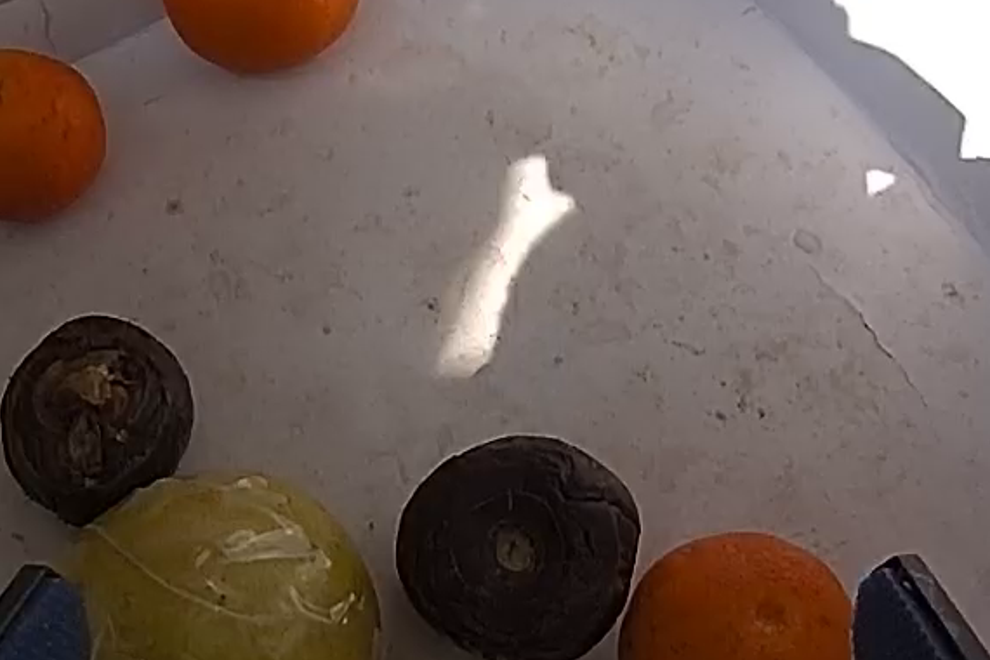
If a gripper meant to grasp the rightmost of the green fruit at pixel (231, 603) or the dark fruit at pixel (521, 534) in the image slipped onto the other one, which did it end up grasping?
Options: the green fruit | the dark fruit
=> the green fruit
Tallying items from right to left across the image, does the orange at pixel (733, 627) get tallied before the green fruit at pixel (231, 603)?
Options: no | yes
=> yes
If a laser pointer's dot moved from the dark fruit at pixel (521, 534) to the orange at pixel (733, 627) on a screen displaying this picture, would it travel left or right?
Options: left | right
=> right
